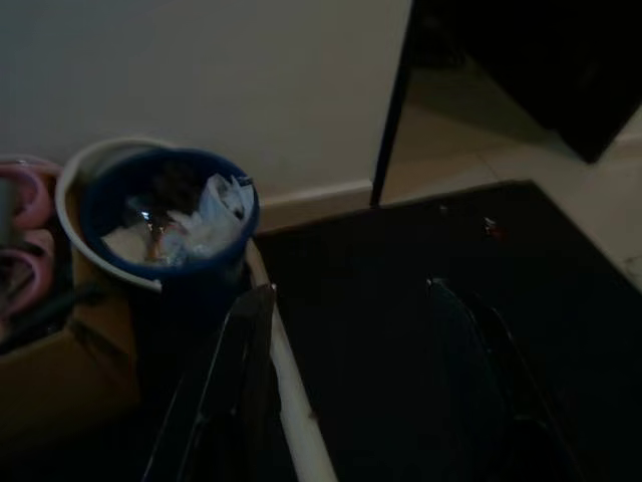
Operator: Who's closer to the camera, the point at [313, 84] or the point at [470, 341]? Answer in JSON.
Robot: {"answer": "point at [470, 341]"}
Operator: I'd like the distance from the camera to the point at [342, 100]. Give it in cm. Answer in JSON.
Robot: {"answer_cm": 86.2}
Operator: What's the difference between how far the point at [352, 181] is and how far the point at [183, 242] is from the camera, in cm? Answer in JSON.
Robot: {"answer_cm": 35.0}
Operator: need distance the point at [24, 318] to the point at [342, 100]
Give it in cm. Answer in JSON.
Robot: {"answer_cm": 67.1}
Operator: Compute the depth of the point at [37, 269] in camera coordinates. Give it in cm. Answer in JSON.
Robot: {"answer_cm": 57.9}
